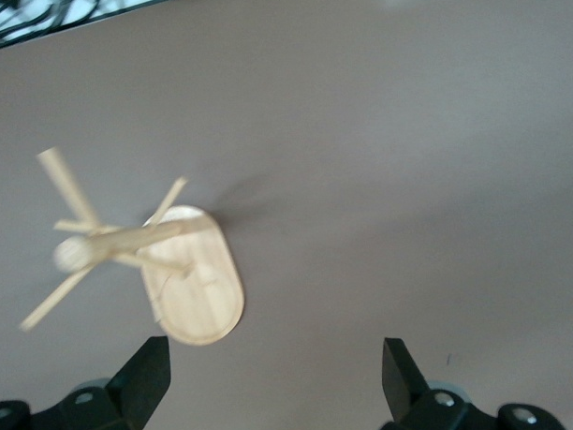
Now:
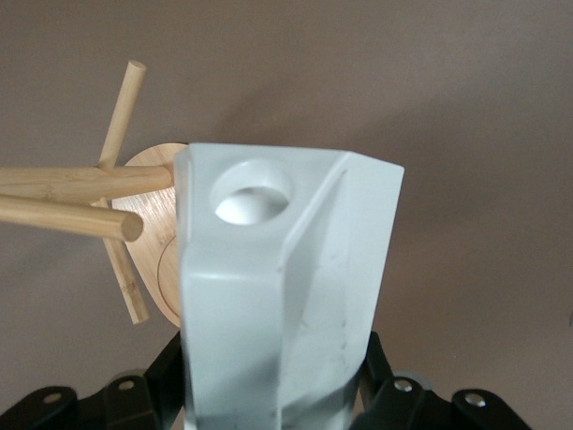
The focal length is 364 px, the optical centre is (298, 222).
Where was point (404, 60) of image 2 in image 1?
[345, 171]
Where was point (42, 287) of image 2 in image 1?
[75, 295]
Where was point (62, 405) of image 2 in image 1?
on the gripper
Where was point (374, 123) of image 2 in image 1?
[322, 209]
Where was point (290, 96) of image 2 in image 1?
[268, 185]
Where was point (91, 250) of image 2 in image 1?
[115, 272]
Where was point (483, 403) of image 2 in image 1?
on the gripper
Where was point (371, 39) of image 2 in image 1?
[325, 156]
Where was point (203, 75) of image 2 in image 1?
[212, 164]
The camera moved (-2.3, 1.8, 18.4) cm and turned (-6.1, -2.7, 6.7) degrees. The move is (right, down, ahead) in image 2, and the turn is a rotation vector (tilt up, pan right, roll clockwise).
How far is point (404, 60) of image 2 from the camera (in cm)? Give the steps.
Same point in image 1: (345, 171)
Lens distortion: small
Corrected for the turn = (345, 171) rotated by (6.1, 2.7, -6.7) degrees = (355, 124)
Shift in y = 124 - 60 = 64 px
Pixels from centre = 124 - 222 = -98 px
Depth = (focal length · move down - pixels from centre · move ahead) / shift = (364 · 1.8 - (-98) · 18.4) / 64 = (655.2 - (-1803.2)) / 64 = 2458.4 / 64 = 38.4 cm
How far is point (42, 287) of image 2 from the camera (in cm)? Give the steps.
Same point in image 1: (75, 295)
Lens distortion: small
Corrected for the turn = (75, 295) rotated by (6.1, 2.7, -6.7) degrees = (109, 277)
Shift in x = 109 - 42 = 67 px
Pixels from centre = 109 - 298 = -189 px
Depth = (focal length · move right - pixels from centre · move ahead) / shift = (364 · (-2.3) - (-189) · 18.4) / 67 = (-837.2 - (-3477.6)) / 67 = 2640.4 / 67 = 39.4 cm
